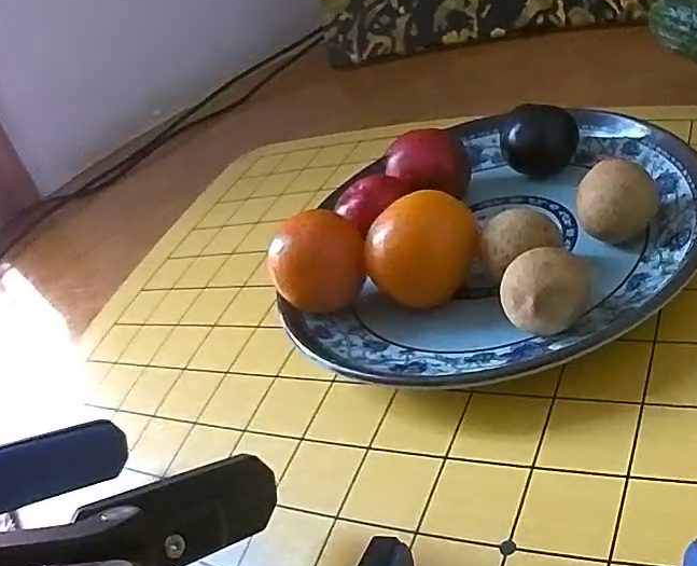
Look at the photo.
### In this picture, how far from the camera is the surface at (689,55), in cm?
22.8

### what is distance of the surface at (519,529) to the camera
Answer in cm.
13.9

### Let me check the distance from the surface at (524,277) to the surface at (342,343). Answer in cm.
6.2

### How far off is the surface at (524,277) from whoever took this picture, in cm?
16.7

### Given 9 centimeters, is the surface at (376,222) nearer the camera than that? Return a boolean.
false

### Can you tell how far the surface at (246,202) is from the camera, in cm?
33.9

